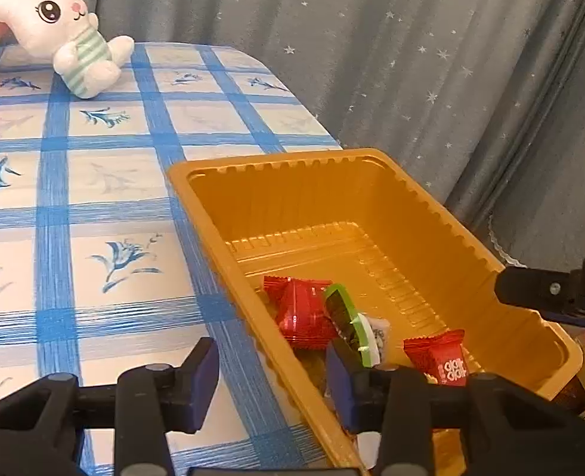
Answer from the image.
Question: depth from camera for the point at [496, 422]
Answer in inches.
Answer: It's roughly 2.9in from the lens.

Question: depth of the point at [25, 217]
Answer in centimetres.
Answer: The depth is 31.2cm.

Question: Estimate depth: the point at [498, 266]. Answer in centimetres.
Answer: Somewhere near 32.0cm.

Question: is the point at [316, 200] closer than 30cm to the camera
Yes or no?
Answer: no

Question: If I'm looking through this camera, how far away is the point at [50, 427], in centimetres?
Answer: 6.8cm from the camera.

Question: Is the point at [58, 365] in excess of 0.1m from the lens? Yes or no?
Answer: yes

